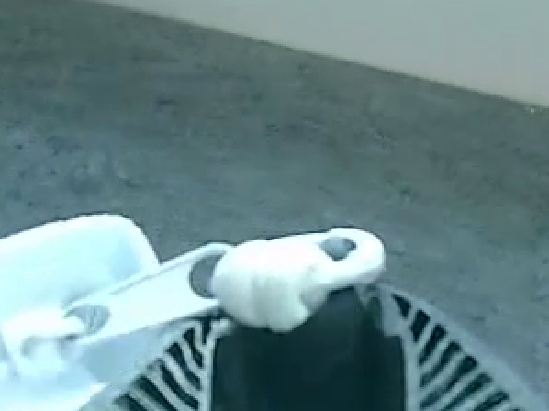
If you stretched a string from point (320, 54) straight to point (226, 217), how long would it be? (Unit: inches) about 4.9 inches
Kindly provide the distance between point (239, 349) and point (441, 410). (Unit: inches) about 1.2 inches
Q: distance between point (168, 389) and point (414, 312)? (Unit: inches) about 1.4 inches
